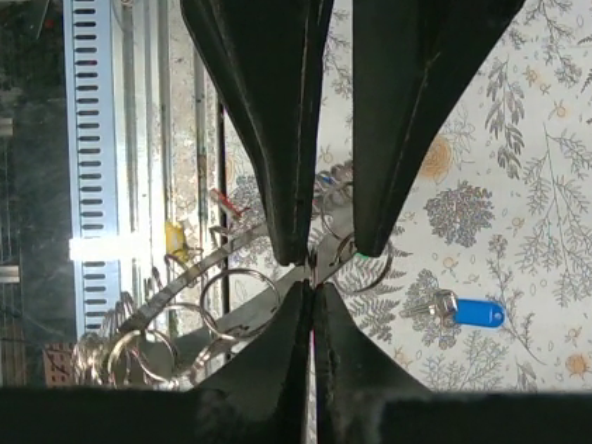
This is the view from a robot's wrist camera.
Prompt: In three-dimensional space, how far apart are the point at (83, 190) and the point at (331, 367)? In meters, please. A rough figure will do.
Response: approx. 0.44 metres

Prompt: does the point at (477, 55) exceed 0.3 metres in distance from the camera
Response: no

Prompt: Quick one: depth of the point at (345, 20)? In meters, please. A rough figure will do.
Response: approx. 0.48 metres

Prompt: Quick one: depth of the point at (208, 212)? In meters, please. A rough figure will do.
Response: approx. 0.49 metres

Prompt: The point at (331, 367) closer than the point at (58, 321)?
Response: yes

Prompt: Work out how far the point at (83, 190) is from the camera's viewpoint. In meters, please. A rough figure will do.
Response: approx. 0.49 metres

